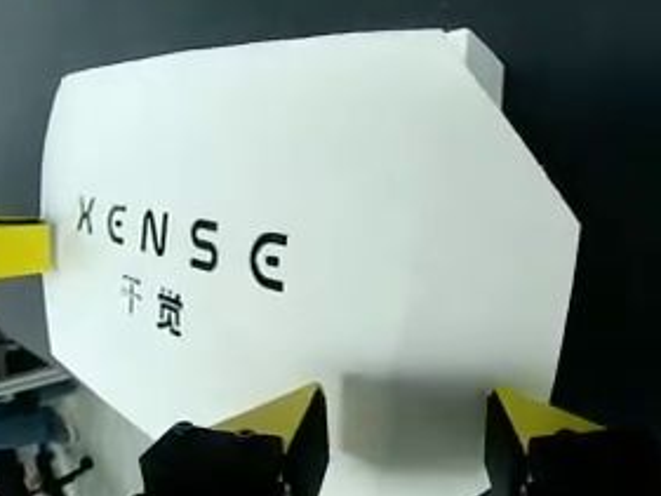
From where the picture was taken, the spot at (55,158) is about 22.8 cm away.
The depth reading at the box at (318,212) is 13.9 cm.
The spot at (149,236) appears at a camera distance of 18.3 cm.
